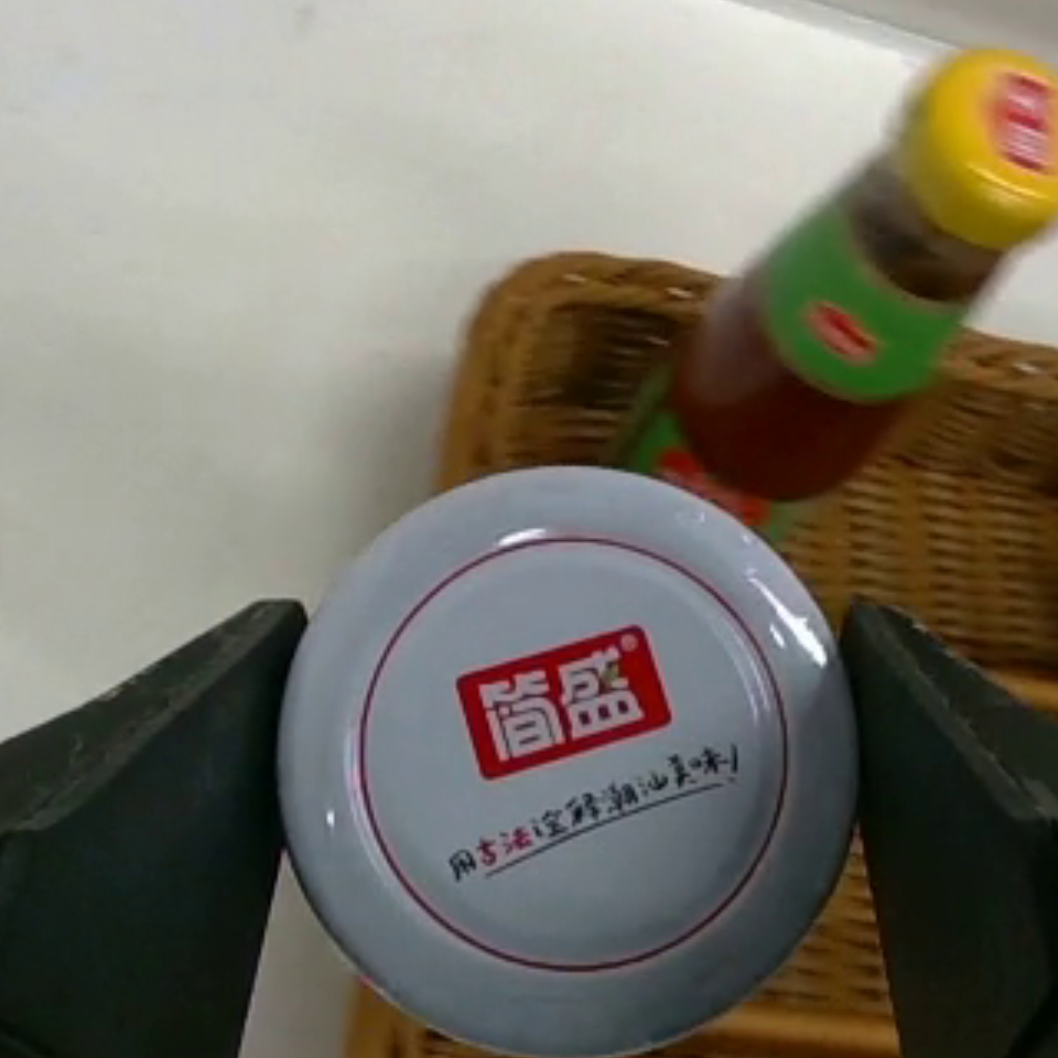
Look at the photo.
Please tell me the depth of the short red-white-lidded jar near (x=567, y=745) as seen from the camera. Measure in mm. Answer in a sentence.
The camera sees the short red-white-lidded jar near (x=567, y=745) at a depth of 133 millimeters.

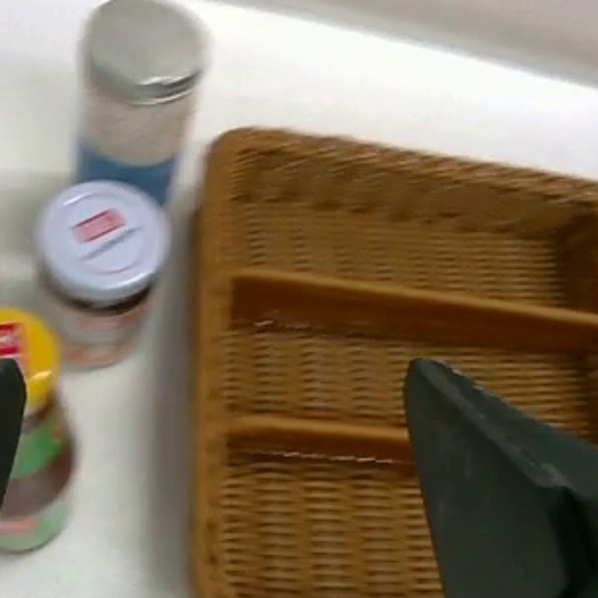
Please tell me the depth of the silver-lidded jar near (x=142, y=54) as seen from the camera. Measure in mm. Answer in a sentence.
The camera sees the silver-lidded jar near (x=142, y=54) at a depth of 352 millimeters.

